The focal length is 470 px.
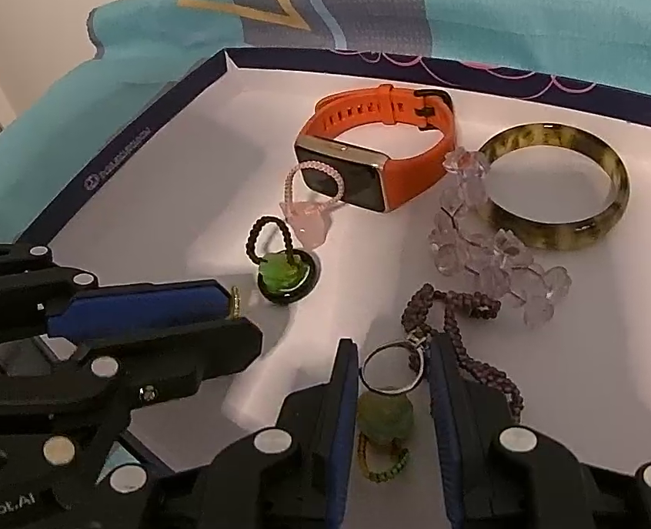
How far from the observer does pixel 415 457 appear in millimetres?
120

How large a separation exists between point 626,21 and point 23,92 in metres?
1.196

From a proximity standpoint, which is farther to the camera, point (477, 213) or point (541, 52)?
point (541, 52)

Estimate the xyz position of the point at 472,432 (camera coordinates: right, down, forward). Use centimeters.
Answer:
(2.7, 3.2, 8.2)

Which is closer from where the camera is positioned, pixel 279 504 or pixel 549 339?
pixel 279 504

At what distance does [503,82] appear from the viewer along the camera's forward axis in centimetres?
17.4

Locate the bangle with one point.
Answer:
(559, 185)

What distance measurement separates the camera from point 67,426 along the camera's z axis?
0.291 feet

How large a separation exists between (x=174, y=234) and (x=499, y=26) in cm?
20.1

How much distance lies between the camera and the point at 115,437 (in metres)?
0.098

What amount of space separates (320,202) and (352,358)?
9.2 cm

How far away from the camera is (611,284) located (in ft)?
0.432

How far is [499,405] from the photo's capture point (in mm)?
91

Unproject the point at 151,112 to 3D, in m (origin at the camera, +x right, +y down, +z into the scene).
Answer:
(-0.096, -0.080, 0.234)

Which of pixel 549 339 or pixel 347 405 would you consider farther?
pixel 549 339

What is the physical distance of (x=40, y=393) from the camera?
0.089 metres

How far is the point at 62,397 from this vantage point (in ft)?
0.296

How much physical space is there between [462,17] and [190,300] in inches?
8.28
